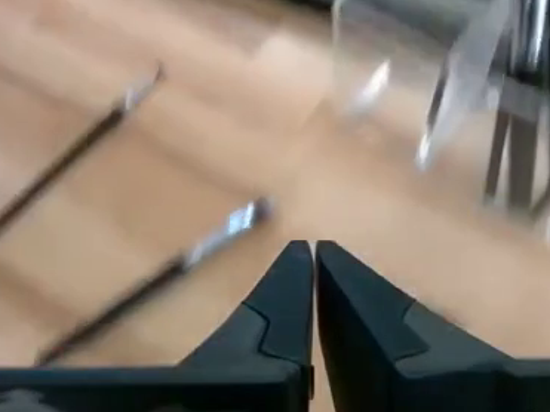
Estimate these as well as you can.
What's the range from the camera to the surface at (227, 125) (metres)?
0.276m

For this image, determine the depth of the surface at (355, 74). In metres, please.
0.283m

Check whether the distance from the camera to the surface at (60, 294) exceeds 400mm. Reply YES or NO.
NO

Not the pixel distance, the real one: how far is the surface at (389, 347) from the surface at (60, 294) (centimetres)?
21.6cm

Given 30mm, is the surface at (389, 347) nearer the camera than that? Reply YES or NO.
NO

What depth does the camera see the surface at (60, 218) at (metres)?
0.260m

